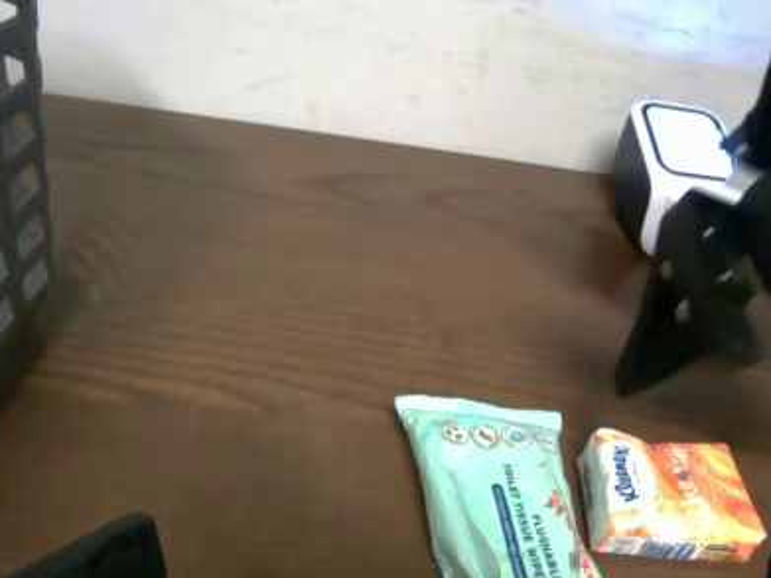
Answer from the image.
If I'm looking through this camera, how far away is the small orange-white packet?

The camera is 10.9 in from the small orange-white packet.

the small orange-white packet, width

Approximately 2.0 in.

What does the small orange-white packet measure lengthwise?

Maybe 3.0 in.

